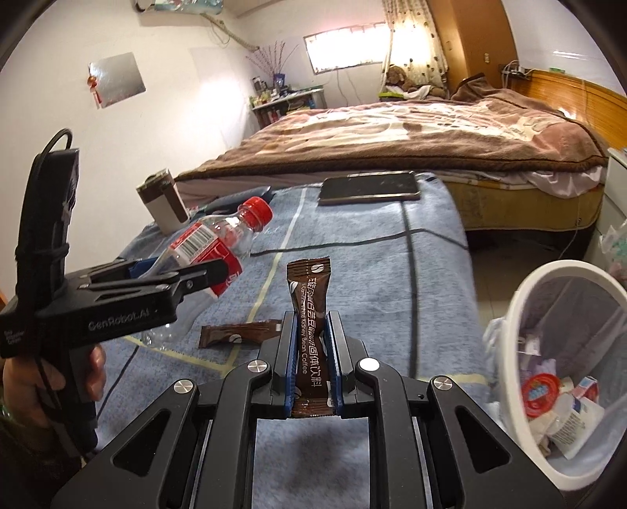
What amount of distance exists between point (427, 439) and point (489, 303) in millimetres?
841

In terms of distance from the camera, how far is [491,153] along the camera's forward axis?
0.519 m

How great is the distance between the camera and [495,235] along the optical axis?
2.727ft

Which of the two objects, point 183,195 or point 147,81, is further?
point 147,81

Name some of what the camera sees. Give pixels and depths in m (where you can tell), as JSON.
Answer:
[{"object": "coffee sachet", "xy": [309, 309], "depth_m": 0.118}, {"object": "white bin", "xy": [525, 289]}]

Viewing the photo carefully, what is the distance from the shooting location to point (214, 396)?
0.066 meters

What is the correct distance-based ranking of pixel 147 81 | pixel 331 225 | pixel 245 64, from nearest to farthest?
pixel 331 225, pixel 147 81, pixel 245 64

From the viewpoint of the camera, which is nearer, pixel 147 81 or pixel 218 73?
pixel 147 81

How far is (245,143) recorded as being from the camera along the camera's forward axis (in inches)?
44.60

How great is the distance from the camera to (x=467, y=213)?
60.0 cm

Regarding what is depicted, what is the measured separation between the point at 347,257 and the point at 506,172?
0.644 meters

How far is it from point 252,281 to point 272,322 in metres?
0.078

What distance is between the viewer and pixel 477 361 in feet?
0.440

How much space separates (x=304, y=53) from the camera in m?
2.007

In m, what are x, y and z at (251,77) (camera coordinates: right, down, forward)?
(-0.650, -2.126, 2.165)

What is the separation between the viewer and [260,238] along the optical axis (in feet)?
1.131

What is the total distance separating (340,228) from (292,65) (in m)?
2.892

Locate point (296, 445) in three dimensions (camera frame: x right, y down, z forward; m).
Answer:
(-0.007, 0.128, 0.130)
